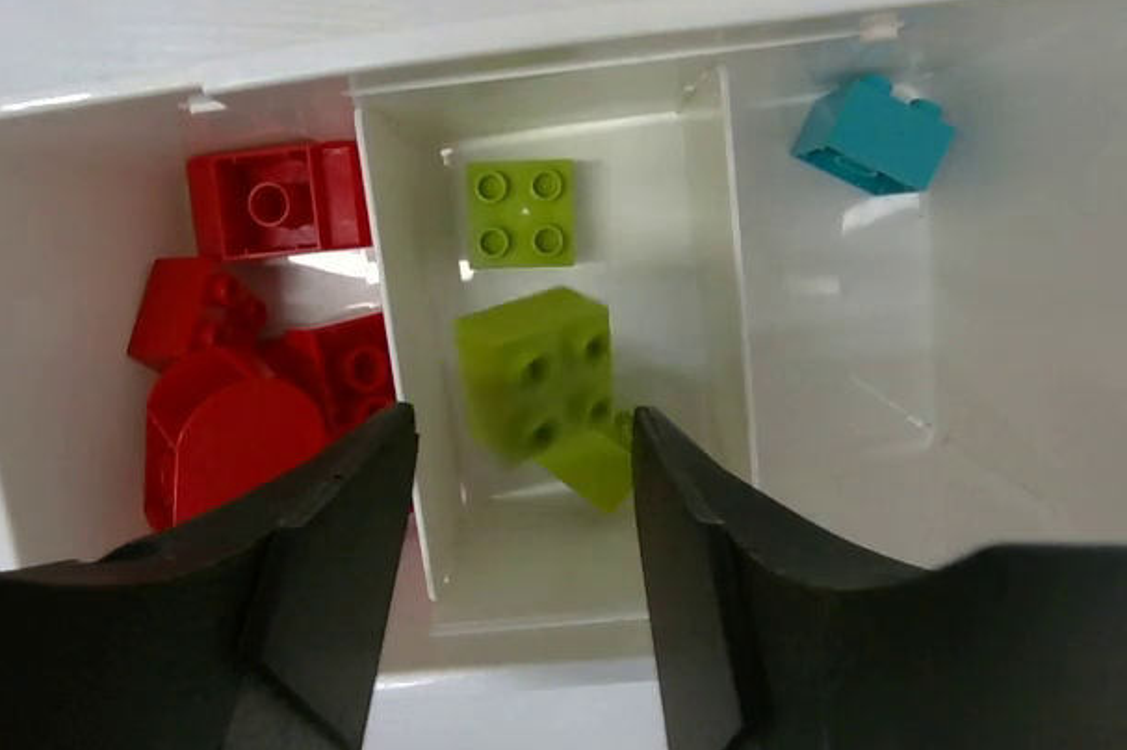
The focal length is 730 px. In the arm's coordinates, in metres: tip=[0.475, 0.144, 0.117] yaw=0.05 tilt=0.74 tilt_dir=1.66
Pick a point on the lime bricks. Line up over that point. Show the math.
Lime bricks: pixel (533, 372)
Where the gripper would land: (536, 373)
Offset right in the picture ≈ -0.001 m
Offset up in the picture ≈ 0.000 m
Picture right, in the arm's axes = (cos(yaw), sin(yaw)) = (cos(0.05), sin(0.05)) = (0.999, 0.050)
Picture up, in the arm's axes = (-sin(yaw), cos(yaw)) = (-0.050, 0.999)
Move = offset right * picture right + offset up * picture up = -0.001 * (0.999, 0.050) + 0.000 * (-0.050, 0.999) = (-0.001, 0.000) m
New position = tip + move = (0.475, 0.144) + (-0.001, 0.000) = (0.474, 0.144) m
Distance to move = sqrt((-0.001)^2 + 0.000^2) = 0.001 m
Lined up to begin with (within 0.02 m)? 0.001 < 0.02, so yes
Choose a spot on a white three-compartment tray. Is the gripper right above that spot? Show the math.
White three-compartment tray: pixel (498, 65)
Where the gripper would land: (536, 373)
Offset right in the picture ≈ -0.005 m
Offset up in the picture ≈ 0.073 m
Picture right, in the arm's axes = (cos(yaw), sin(yaw)) = (cos(0.05), sin(0.05)) = (0.999, 0.050)
Picture up, in the arm's axes = (-sin(yaw), cos(yaw)) = (-0.050, 0.999)
Move = offset right * picture right + offset up * picture up = -0.005 * (0.999, 0.050) + 0.073 * (-0.050, 0.999) = (-0.009, 0.073) m
New position = tip + move = (0.475, 0.144) + (-0.009, 0.073) = (0.466, 0.217) m
Distance to move = sqrt((-0.009)^2 + 0.073^2) = 0.074 m
Lined up (within 0.02 m)? 0.074 >= 0.02, so no
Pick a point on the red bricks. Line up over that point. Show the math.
Red bricks: pixel (249, 333)
Where the gripper would land: (536, 373)
Offset right in the picture ≈ -0.090 m
Offset up in the picture ≈ 0.008 m
Picture right, in the arm's axes = (cos(yaw), sin(yaw)) = (cos(0.05), sin(0.05)) = (0.999, 0.050)
Picture up, in the arm's axes = (-sin(yaw), cos(yaw)) = (-0.050, 0.999)
Move = offset right * picture right + offset up * picture up = -0.090 * (0.999, 0.050) + 0.008 * (-0.050, 0.999) = (-0.090, 0.003) m
New position = tip + move = (0.475, 0.144) + (-0.090, 0.003) = (0.385, 0.147) m
Distance to move = sqrt((-0.090)^2 + 0.003^2) = 0.090 m
Lined up to begin with (within 0.02 m)? 0.090 >= 0.02, so no
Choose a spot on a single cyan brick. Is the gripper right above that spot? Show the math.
Single cyan brick: pixel (873, 134)
Where the gripper would land: (536, 373)
Offset right in the picture ≈ 0.092 m
Offset up in the picture ≈ 0.065 m
Picture right, in the arm's axes = (cos(yaw), sin(yaw)) = (cos(0.05), sin(0.05)) = (0.999, 0.050)
Picture up, in the arm's axes = (-sin(yaw), cos(yaw)) = (-0.050, 0.999)
Move = offset right * picture right + offset up * picture up = 0.092 * (0.999, 0.050) + 0.065 * (-0.050, 0.999) = (0.089, 0.070) m
New position = tip + move = (0.475, 0.144) + (0.089, 0.070) = (0.564, 0.214) m
Distance to move = sqrt(0.089^2 + 0.070^2) = 0.113 m
Lined up (within 0.02 m)? 0.113 >= 0.02, so no
